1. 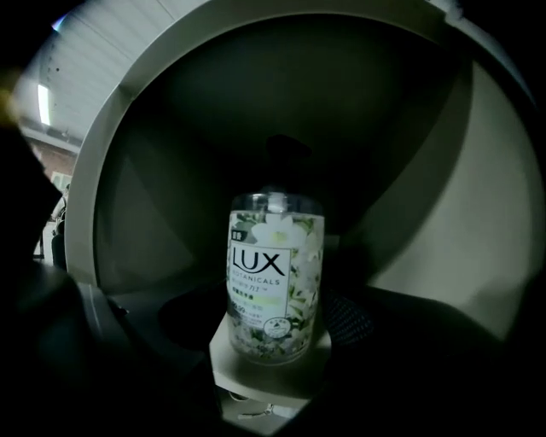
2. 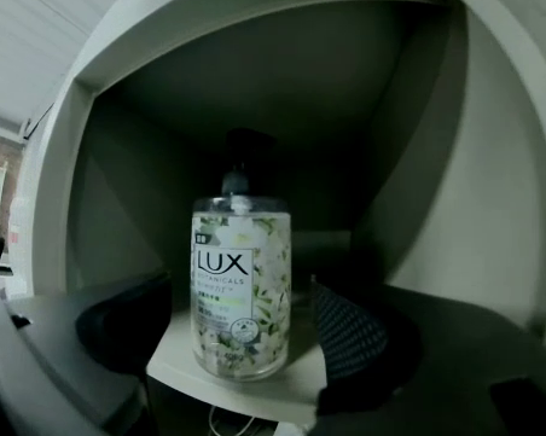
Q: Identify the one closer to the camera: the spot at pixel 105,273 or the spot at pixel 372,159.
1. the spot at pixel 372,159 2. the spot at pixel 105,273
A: 2.
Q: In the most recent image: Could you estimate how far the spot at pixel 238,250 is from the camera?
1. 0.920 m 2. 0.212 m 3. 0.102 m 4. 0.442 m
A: 3.
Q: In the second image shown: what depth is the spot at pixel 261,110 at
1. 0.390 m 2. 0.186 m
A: 2.
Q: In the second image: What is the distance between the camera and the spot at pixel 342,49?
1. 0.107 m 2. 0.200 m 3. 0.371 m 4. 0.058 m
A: 1.
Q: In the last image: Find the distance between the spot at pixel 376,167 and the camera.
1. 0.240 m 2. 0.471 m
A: 1.
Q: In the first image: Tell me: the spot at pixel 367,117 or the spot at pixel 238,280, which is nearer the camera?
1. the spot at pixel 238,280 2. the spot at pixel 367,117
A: 1.
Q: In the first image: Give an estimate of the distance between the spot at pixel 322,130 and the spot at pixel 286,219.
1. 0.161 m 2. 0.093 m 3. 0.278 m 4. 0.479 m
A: 1.
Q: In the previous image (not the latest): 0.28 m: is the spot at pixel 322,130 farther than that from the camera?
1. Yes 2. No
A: 2.
